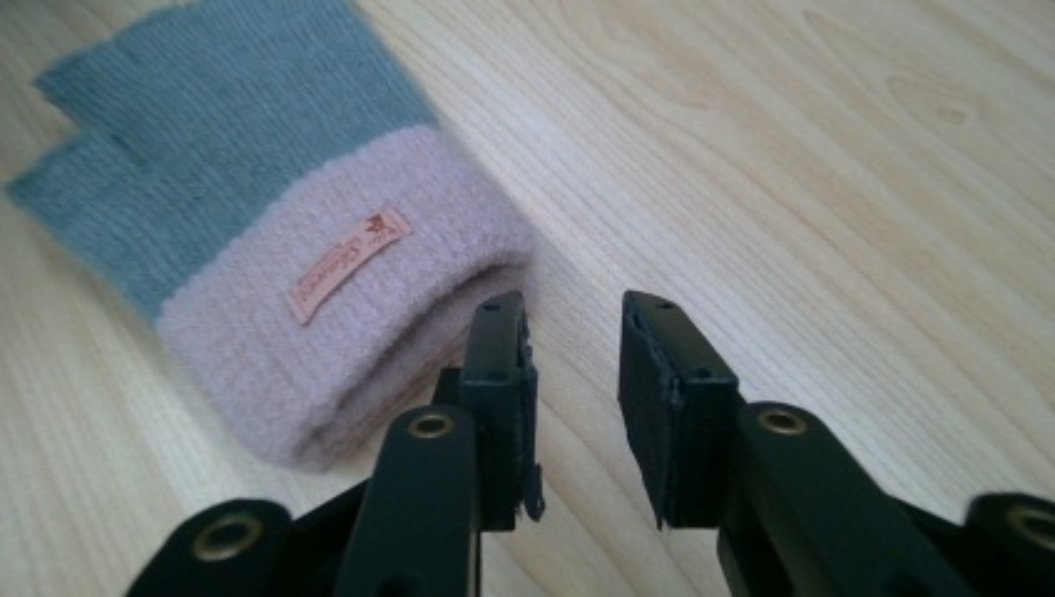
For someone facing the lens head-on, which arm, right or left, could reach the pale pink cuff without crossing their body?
Right
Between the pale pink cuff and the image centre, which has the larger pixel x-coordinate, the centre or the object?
The centre
